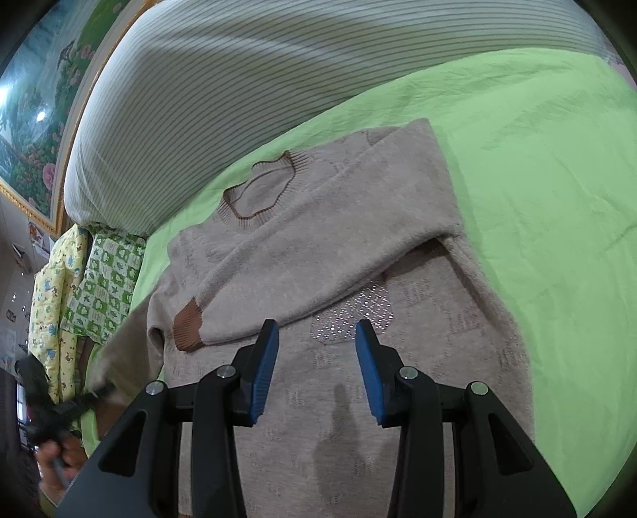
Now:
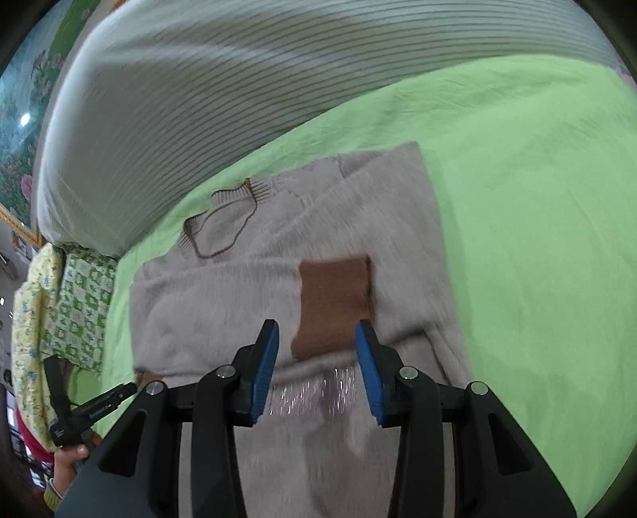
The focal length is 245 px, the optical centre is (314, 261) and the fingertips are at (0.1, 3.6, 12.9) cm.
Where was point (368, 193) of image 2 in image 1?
[392, 156]
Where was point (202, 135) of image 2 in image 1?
[242, 116]
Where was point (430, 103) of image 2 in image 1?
[437, 90]
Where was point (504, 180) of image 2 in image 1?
[498, 145]
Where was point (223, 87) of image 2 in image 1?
[263, 75]
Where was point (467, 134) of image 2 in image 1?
[468, 113]
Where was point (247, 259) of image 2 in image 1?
[289, 213]
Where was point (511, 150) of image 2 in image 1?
[503, 123]
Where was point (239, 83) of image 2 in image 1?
[277, 73]
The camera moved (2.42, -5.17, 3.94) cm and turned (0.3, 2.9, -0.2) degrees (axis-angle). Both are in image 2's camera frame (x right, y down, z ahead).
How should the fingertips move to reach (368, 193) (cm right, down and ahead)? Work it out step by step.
In image 1: (392, 156)
Lens distortion: too large to triangulate
Estimated depth ≈ 19.3 cm
Right of the camera ≈ 4.5 cm
Down from the camera ≈ -5.6 cm
From the fingertips = (right, down, depth) − fingertips = (4.5, -5.6, 19.3) − (0.1, 3.6, 12.9) = (4.4, -9.2, 6.4) cm
Between the fingers? no
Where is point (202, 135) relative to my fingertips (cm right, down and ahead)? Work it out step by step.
In image 1: (242, 116)
Lens distortion: too large to triangulate
Estimated depth ≈ 24.6 cm
Right of the camera ≈ -13.7 cm
Down from the camera ≈ -15.3 cm
From the fingertips = (right, down, depth) − fingertips = (-13.7, -15.3, 24.6) − (0.1, 3.6, 12.9) = (-13.8, -18.9, 11.7) cm
Between the fingers? no
